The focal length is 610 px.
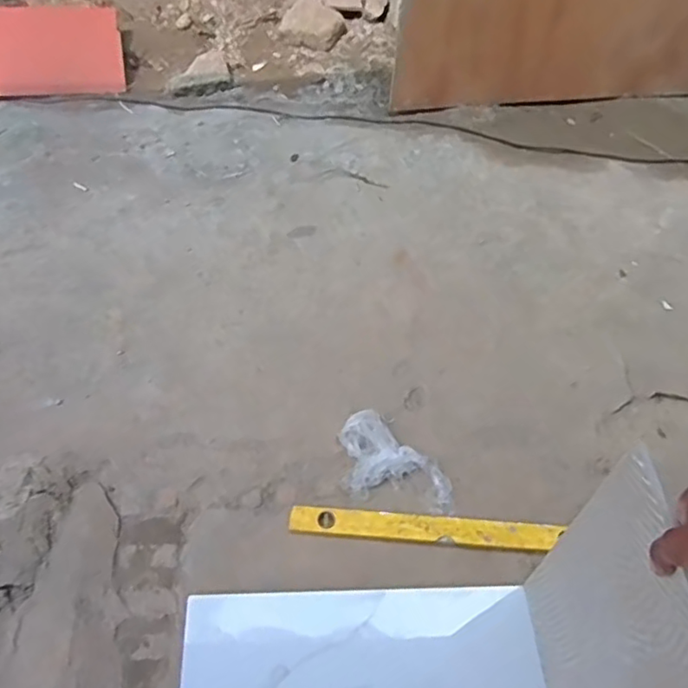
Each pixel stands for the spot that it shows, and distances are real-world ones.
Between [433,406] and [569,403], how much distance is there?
0.311 m

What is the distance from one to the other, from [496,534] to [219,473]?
22.33 inches

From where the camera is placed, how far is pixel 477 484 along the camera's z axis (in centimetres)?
133.5

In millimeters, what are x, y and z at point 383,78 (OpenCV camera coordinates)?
(144, -970, 2213)

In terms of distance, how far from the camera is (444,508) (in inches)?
48.94

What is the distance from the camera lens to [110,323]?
4.870ft

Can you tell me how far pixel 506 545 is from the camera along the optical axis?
3.870 feet

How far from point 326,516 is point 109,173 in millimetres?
1269

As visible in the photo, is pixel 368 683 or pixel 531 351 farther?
pixel 531 351

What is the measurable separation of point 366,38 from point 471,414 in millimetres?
1622

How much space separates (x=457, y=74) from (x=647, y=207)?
0.749m

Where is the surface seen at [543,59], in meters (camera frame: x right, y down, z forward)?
(0.655, -0.935, 2.005)

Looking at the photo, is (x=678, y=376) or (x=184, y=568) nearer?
(x=184, y=568)

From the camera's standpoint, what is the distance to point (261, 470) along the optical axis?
1.246 m

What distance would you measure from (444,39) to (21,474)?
1.726 metres

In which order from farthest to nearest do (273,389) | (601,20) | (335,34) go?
(335,34), (601,20), (273,389)

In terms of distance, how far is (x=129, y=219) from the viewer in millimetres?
1713

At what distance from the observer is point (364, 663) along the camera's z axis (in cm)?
102.4

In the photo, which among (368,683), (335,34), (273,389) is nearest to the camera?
(368,683)

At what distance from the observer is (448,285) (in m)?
1.555

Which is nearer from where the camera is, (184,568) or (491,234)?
(184,568)

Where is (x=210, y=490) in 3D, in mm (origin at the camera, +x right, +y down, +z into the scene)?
(-275, 301, 1238)

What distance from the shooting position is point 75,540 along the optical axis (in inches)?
46.37
